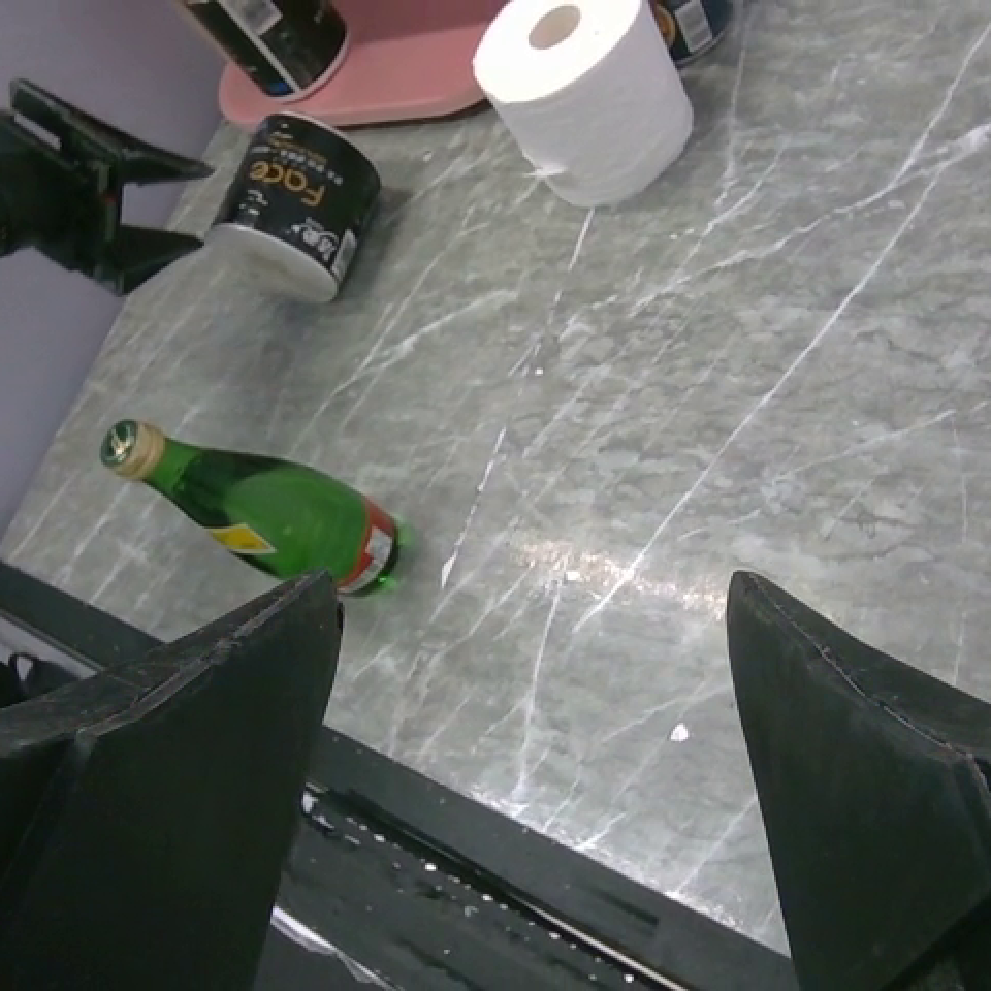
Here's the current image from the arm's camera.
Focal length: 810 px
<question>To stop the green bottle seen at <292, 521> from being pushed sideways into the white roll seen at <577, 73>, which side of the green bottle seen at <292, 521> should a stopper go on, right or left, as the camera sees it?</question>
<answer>Right</answer>
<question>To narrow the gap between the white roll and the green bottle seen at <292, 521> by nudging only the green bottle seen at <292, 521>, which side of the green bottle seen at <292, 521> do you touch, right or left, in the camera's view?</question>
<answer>Left</answer>
